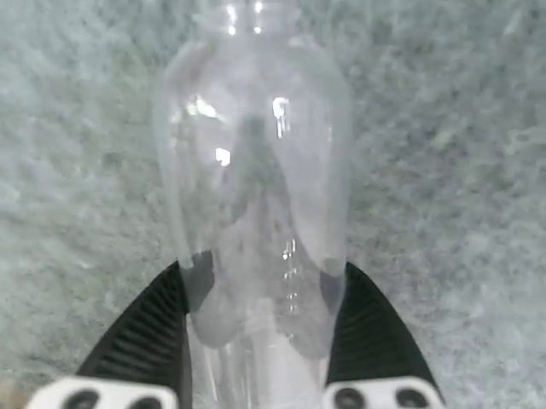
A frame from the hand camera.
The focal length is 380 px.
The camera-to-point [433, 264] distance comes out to 5 inches.
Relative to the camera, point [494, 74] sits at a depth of 4 inches.
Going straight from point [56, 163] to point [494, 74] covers 5 inches.
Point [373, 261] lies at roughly 5 inches from the camera.
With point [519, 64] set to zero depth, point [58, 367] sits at 2 inches.
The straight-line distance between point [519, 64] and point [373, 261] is 3 inches.
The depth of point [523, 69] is 4 inches.
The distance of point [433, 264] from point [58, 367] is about 6 inches.
